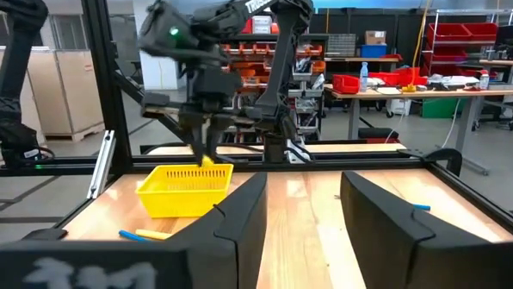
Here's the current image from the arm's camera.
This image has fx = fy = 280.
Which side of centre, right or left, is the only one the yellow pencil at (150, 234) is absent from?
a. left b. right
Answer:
b
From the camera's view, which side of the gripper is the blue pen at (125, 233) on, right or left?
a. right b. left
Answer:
b
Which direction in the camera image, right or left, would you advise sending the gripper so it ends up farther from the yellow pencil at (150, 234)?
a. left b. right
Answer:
b
